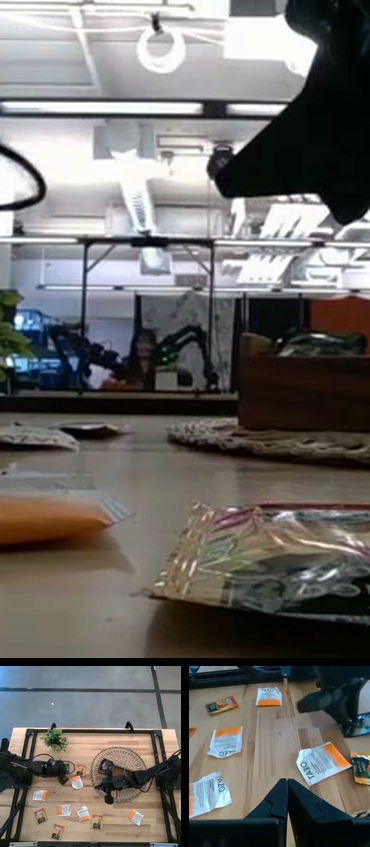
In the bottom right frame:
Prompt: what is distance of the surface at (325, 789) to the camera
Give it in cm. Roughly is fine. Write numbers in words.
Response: Twenty-five centimetres

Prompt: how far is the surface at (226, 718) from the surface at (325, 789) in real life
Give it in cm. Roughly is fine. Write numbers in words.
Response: Twenty-seven centimetres

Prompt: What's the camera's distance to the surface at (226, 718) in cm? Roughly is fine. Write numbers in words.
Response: Thirty-eight centimetres

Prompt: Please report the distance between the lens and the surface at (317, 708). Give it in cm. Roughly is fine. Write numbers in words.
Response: Twenty-seven centimetres

